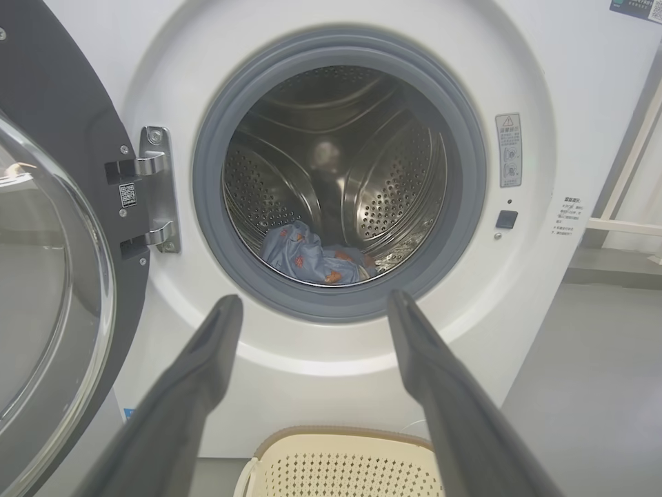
| the grey rubber gasket at (365, 47) real width | 12.6 in |
| the grey rubber gasket at (365, 47) depth value | 12.4 in |
| line length the white washing machine at (445, 130) to the grey rubber gasket at (365, 47) | 4.7 in |
